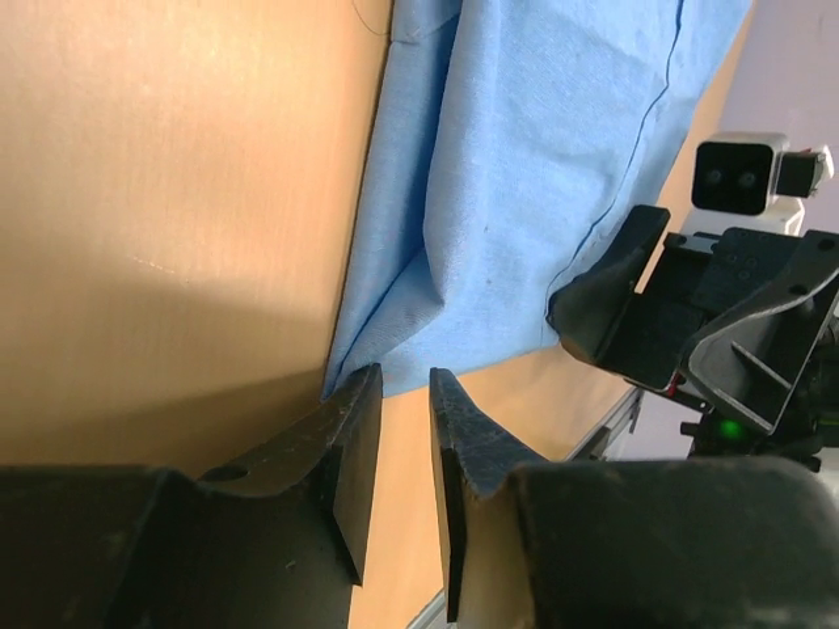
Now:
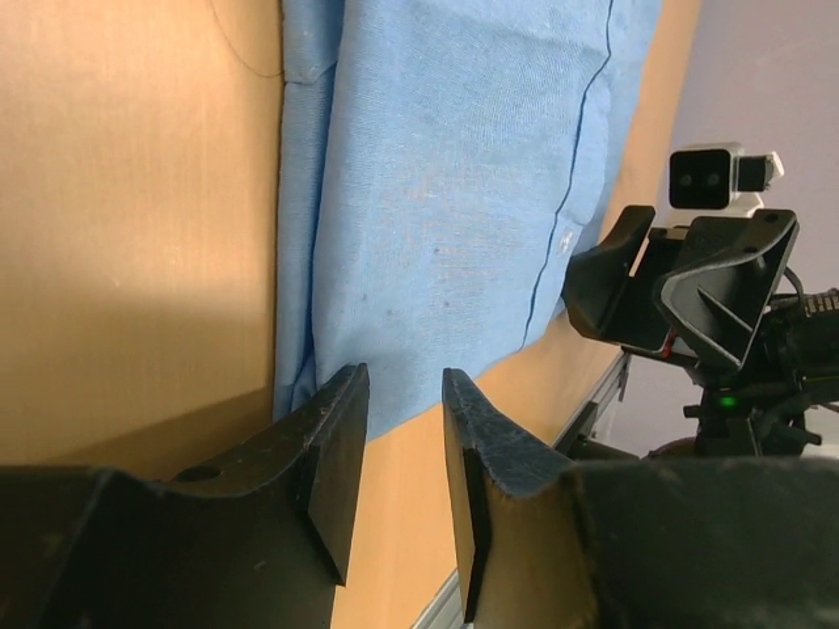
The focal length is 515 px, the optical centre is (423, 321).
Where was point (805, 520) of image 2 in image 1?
on the gripper
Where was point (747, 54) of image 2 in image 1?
[780, 108]
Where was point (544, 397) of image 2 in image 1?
[565, 410]
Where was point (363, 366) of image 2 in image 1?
moved
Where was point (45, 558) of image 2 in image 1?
on the gripper
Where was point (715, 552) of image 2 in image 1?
on the gripper
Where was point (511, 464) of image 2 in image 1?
on the gripper
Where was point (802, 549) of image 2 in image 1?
on the gripper
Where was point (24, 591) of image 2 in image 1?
on the gripper
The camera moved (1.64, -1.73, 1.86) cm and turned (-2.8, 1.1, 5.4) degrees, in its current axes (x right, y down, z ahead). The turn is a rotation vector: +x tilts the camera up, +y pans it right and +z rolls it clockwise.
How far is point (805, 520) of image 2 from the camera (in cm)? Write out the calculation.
In image 1: it moves with the camera, so can't triangulate
Depth by eye: about 3.1 cm
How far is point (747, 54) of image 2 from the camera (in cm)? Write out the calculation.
In image 1: (780, 108)
Lens distortion: small
Corrected for the turn = (780, 108) rotated by (2.8, -1.1, -5.4) degrees = (751, 48)
Parallax in y = 48 - 54 = -6 px, too small to triangulate
Depth by eye: about 59.0 cm
